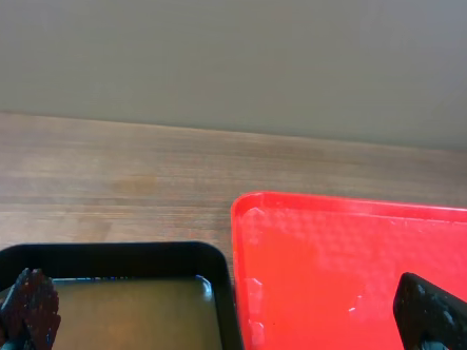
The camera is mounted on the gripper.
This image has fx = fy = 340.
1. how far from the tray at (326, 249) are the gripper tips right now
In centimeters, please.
30
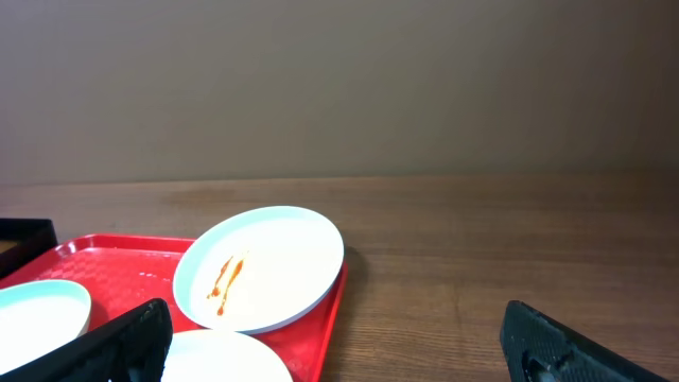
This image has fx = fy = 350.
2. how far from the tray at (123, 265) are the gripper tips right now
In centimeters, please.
43
